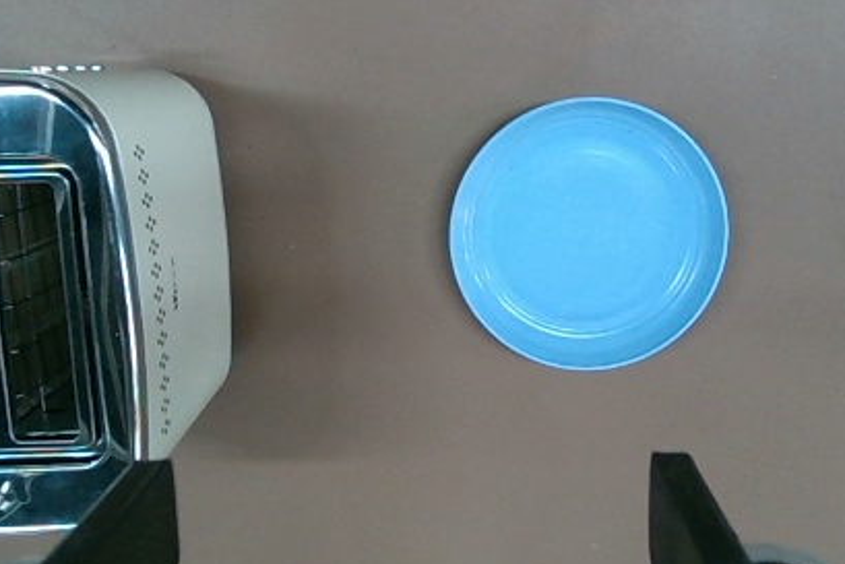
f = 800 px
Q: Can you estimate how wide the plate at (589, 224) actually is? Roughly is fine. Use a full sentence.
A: The width of the plate at (589, 224) is 8 inches.
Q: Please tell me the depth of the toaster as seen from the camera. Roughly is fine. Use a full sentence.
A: The toaster lies at roughly 16 inches from the camera.
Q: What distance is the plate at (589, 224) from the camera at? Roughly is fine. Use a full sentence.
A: Measured from the camera, the plate at (589, 224) is 23 inches away.
